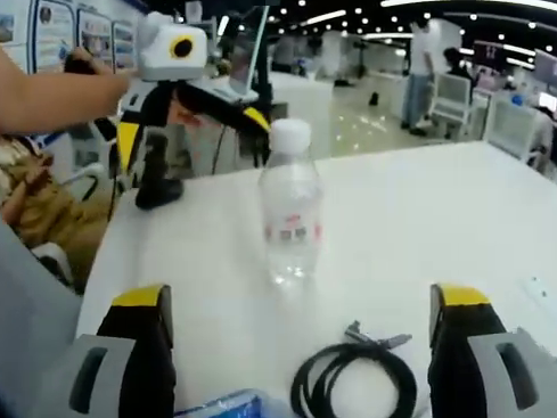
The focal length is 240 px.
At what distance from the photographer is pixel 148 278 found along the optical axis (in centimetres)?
27.2

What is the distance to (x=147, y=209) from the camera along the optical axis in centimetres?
39.3

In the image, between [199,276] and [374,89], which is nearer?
[199,276]

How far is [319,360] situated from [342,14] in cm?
593.7

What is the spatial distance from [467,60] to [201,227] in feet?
11.724

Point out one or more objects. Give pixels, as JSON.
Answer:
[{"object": "black coiled cable", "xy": [354, 394]}]

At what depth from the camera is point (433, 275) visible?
0.254 m

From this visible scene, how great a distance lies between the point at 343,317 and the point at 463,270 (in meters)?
0.181

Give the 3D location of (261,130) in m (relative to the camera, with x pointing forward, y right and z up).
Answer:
(0.259, -0.020, 0.087)

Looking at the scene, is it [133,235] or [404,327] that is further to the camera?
[133,235]

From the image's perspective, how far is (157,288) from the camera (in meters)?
0.102

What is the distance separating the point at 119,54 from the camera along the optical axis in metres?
2.372

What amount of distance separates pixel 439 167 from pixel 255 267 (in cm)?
49.7

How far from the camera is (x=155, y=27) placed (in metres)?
0.175

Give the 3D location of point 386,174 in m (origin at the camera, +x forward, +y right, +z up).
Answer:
(0.475, 0.230, 0.070)

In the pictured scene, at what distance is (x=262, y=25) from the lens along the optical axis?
1.322ft

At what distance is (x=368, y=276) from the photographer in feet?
0.881

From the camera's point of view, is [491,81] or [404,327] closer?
[404,327]
